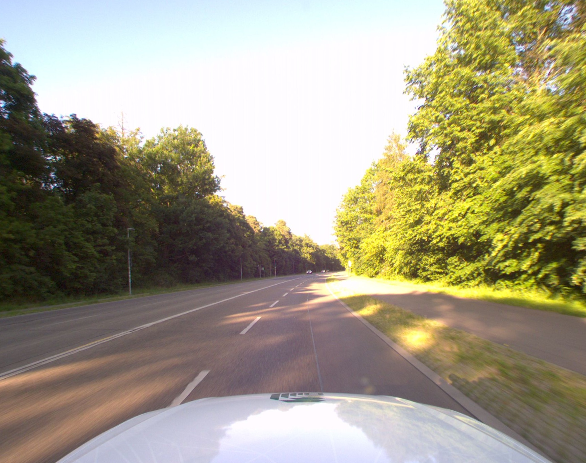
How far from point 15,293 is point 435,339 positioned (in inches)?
818

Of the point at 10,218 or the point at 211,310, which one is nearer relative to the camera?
the point at 211,310

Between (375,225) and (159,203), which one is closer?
(159,203)

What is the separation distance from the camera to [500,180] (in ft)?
40.4

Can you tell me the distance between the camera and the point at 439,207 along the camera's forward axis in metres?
18.9

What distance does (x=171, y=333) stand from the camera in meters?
7.96

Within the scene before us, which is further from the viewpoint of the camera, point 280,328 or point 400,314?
point 400,314

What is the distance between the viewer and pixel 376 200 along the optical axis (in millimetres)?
54556

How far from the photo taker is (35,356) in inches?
233

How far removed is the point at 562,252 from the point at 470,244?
8105mm

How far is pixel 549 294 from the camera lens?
11776mm

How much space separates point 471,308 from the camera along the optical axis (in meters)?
11.2

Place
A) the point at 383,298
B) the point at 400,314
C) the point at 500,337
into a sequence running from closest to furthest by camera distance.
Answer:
the point at 500,337
the point at 400,314
the point at 383,298

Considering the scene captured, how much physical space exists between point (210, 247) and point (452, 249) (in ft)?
87.4

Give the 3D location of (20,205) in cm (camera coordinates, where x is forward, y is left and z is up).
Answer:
(1841, 1519, 139)

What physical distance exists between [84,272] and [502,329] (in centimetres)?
2281

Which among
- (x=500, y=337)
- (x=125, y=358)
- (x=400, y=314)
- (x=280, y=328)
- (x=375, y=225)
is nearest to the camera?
(x=125, y=358)

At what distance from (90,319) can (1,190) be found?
8763mm

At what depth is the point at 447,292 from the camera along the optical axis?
57.5 feet

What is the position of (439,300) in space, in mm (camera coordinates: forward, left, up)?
(14077, -6415, -3030)

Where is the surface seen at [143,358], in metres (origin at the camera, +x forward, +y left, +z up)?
(5.69, 2.72, -2.27)

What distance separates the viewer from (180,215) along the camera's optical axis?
3603 cm

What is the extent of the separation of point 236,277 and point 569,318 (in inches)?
2327
